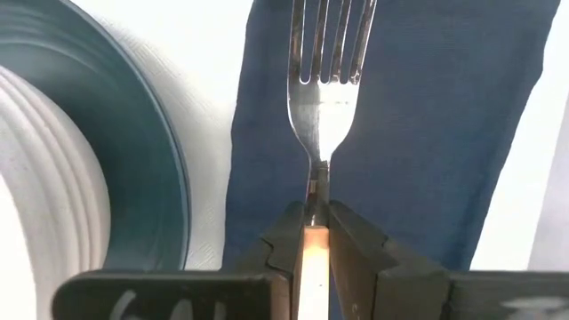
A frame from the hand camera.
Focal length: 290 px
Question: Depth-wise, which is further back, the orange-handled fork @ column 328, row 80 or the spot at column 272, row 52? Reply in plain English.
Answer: For the orange-handled fork @ column 328, row 80 versus the spot at column 272, row 52, the deeper object is the spot at column 272, row 52.

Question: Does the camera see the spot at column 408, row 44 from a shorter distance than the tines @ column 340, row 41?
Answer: no

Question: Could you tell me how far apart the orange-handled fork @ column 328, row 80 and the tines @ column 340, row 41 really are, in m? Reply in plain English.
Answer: The distance separating the orange-handled fork @ column 328, row 80 and the tines @ column 340, row 41 is roughly 0.016 m.

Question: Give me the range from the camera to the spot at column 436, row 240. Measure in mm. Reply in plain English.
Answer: The camera is separated from the spot at column 436, row 240 by 140 mm.

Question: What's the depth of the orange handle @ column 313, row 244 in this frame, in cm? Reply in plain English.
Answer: The orange handle @ column 313, row 244 lies at roughly 9.2 cm from the camera.

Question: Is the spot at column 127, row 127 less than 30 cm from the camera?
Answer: yes

